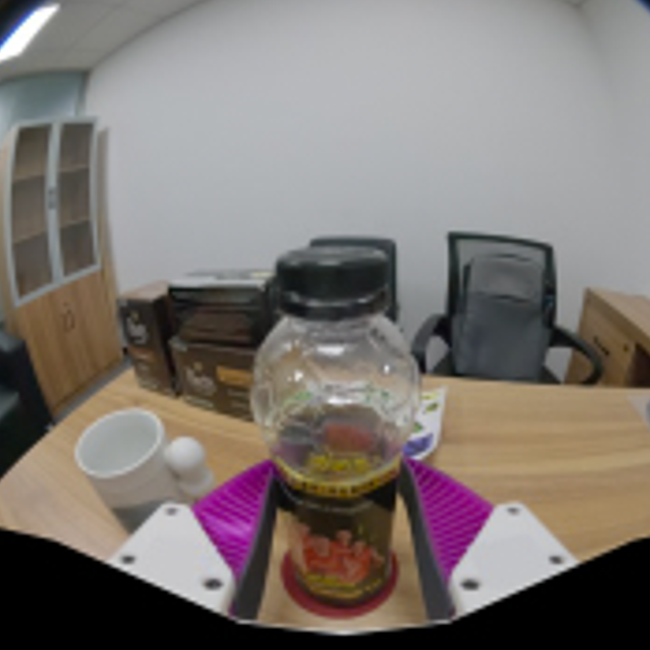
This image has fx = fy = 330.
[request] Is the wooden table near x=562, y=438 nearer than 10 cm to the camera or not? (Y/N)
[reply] N
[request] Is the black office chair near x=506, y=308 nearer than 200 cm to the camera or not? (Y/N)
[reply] Y
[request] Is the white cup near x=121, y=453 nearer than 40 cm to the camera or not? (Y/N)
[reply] Y
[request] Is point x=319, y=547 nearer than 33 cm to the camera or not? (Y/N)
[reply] Y
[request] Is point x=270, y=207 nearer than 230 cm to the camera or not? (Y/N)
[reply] Y
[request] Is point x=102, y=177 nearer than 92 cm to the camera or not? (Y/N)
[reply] N
